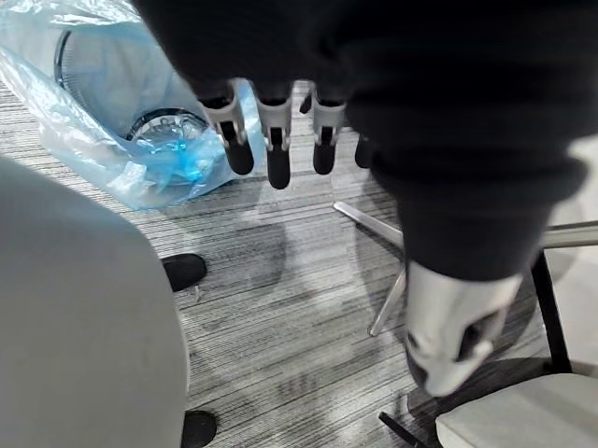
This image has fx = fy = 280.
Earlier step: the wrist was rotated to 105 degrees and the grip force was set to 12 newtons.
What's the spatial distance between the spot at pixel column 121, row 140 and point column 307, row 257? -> The 3D distance between the spot at pixel column 121, row 140 and point column 307, row 257 comes to 430 millimetres.
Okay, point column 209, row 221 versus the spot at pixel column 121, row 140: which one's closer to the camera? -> Of the spot at pixel column 121, row 140 and point column 209, row 221, the one nearer the lens is the spot at pixel column 121, row 140.
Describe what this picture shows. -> A black and silver robotic hand hangs over a grey streaked floor, with a translucent blue plastic bag at the upper left, a smooth pale rounded surface at the left, and metal legs and part of a light-coloured seat at the right.
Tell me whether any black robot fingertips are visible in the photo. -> Yes, several black fingertips are visible on the robot's hand.
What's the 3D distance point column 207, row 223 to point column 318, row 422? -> Point column 207, row 223 and point column 318, row 422 sit about 476 millimetres from each other.
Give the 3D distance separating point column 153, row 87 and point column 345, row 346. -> Point column 345, row 346 lies at a distance from point column 153, row 87 of about 627 millimetres.
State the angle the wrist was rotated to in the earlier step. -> The wrist was rotated to 105 degrees.
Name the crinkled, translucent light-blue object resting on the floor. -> It is a plastic bag.
